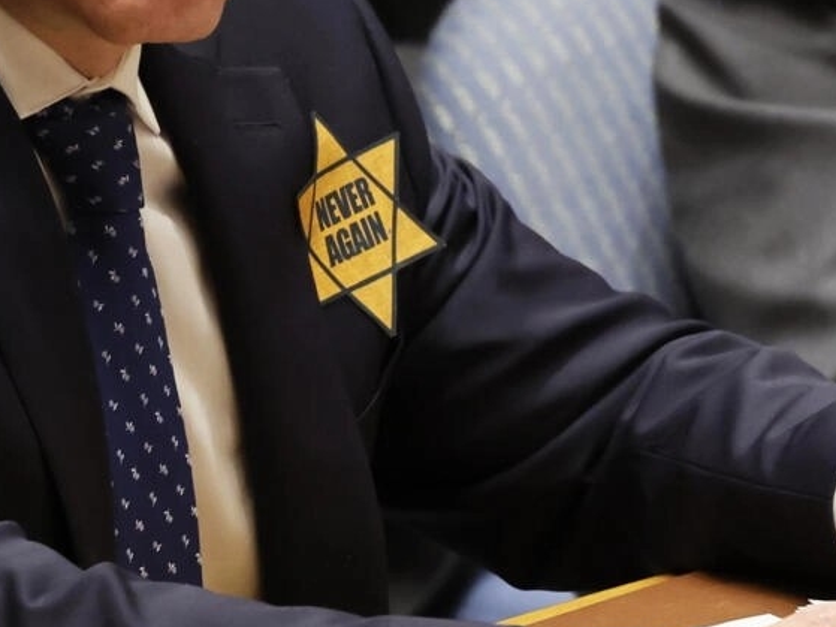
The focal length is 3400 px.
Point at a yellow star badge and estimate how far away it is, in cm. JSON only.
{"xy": [359, 226], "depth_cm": 172.9}
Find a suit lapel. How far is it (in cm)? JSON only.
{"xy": [275, 328], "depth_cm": 165.2}
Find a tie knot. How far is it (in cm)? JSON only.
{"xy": [90, 153], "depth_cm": 156.6}
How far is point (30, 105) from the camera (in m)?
1.553
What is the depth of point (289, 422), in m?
1.650
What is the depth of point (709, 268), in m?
2.222
